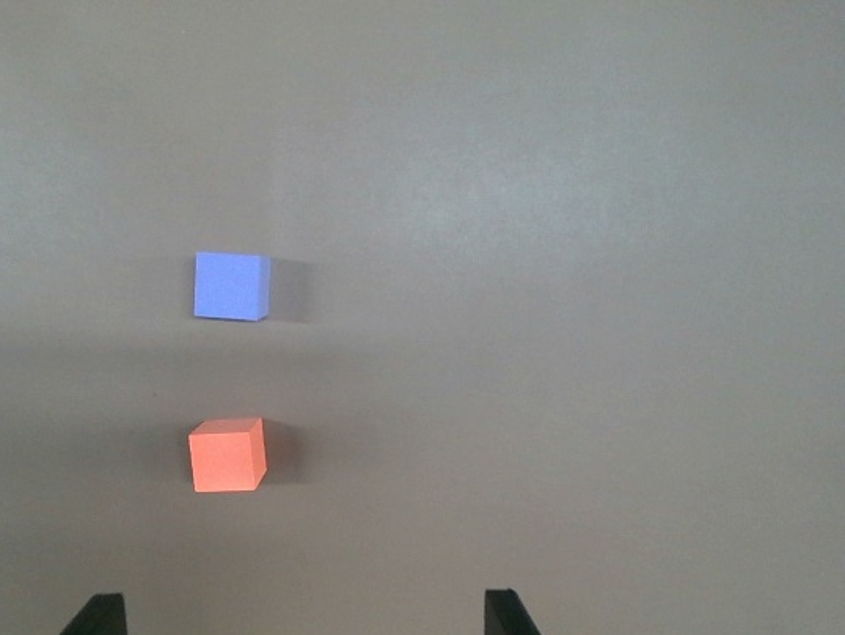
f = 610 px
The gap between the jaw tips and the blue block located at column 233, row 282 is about 17.6 inches.
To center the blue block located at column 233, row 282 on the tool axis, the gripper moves 3.6 inches left and 4.1 inches up.
